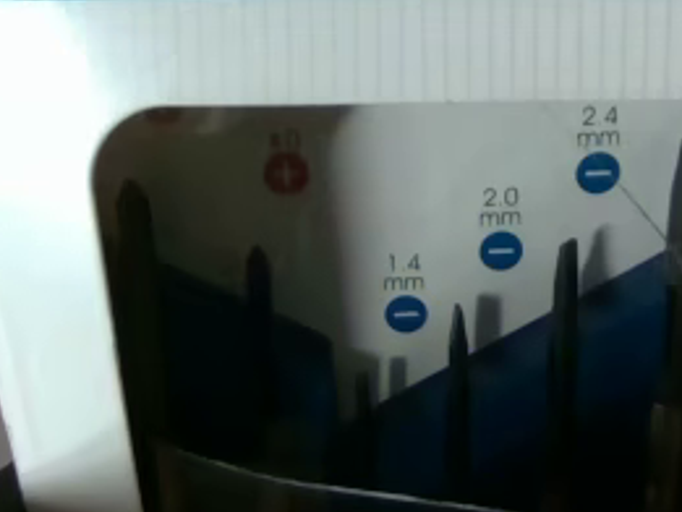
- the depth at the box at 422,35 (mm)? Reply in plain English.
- From where the picture was taken, the box at 422,35 is about 61 millimeters away.
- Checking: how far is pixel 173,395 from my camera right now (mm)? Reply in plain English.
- Along the camera's viewing axis, pixel 173,395 is 85 millimeters out.
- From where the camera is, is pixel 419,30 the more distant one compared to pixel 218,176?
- nope
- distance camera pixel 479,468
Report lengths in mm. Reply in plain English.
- Pixel 479,468 is at a depth of 86 millimeters.
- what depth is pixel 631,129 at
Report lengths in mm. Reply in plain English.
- Seen from the camera, pixel 631,129 lies at a depth of 77 millimeters.
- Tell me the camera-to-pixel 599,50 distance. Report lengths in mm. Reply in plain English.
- Pixel 599,50 sits 60 millimeters from the camera.
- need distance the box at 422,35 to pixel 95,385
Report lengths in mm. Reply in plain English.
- The vector from the box at 422,35 to pixel 95,385 has a length of 40 millimeters.
